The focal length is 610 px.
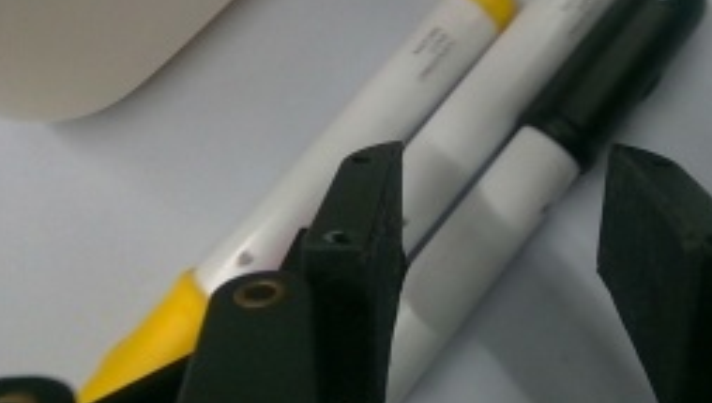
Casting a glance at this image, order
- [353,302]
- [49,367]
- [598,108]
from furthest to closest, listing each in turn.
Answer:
1. [49,367]
2. [598,108]
3. [353,302]

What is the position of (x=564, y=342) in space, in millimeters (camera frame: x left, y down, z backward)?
(-41, 28, -119)

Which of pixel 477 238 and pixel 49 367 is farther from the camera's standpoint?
pixel 49 367

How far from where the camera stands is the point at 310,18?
0.505ft

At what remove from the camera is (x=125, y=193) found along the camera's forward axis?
0.523 ft

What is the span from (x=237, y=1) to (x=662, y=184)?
122mm

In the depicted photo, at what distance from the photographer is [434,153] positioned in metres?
0.121

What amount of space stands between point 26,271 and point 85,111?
42mm

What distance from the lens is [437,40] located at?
127 mm

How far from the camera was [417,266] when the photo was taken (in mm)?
118

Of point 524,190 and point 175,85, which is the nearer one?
point 524,190

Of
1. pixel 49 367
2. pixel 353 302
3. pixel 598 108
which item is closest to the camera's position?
pixel 353 302

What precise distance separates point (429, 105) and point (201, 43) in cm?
6.8

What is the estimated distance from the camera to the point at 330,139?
0.130 meters

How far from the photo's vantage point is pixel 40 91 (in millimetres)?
144

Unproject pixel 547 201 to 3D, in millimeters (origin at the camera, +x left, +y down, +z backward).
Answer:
(-37, 0, -115)

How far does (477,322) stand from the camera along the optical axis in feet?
0.410

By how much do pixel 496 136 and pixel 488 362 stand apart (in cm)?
4.5

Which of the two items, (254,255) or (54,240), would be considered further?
(54,240)

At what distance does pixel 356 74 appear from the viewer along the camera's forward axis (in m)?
0.146

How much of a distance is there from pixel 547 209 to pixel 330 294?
0.061 metres

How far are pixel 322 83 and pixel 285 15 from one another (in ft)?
0.075

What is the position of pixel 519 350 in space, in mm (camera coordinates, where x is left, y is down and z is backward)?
(-33, 30, -121)
